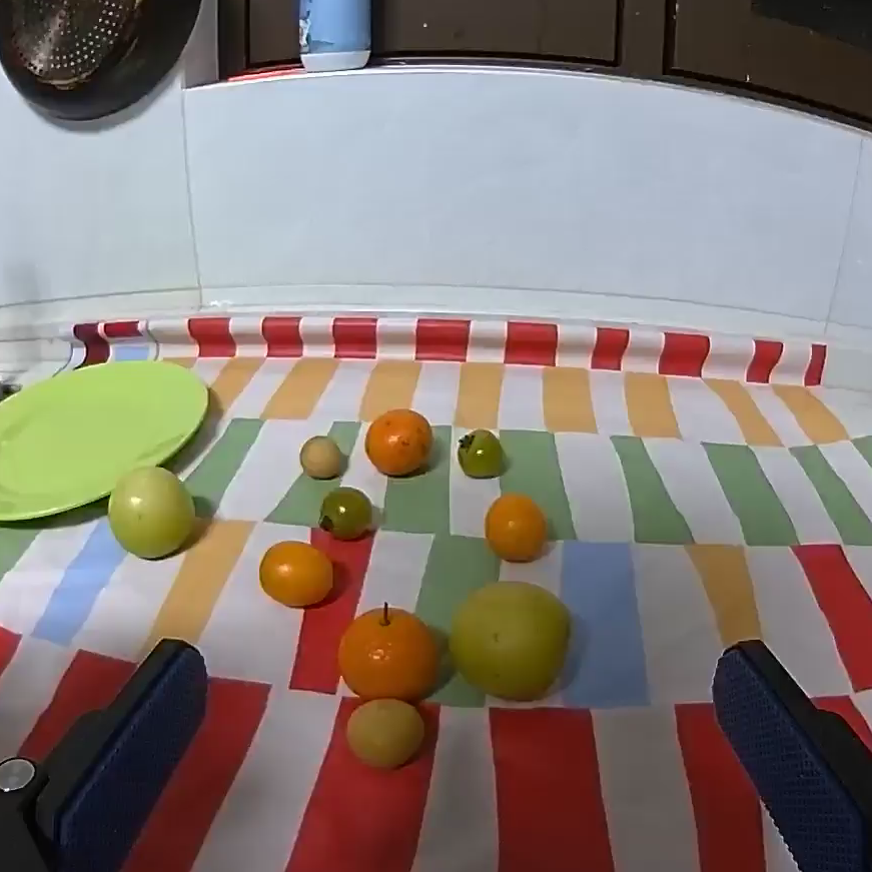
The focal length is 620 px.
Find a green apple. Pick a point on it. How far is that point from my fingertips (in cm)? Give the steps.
Where the fingertips would meet: pixel (465, 629), depth ≈ 12.9 cm
Green apple: pixel (510, 627), depth ≈ 22.6 cm
Ahead = object depth − fingertip depth = 22.6 − 12.9 = 9.7 cm
Right of the fingertips ≈ 1.7 cm
Down from the fingertips ≈ 2.7 cm
Distance = √(ahead² + right² + down²) = √(9.7² + 1.7² + 2.7²) = 10.2 cm
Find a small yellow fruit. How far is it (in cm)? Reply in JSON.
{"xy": [381, 731], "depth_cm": 20.9}
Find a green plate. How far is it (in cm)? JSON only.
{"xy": [48, 451], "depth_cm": 39.0}
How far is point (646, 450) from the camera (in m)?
0.414
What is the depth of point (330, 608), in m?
0.287
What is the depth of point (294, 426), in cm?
42.8
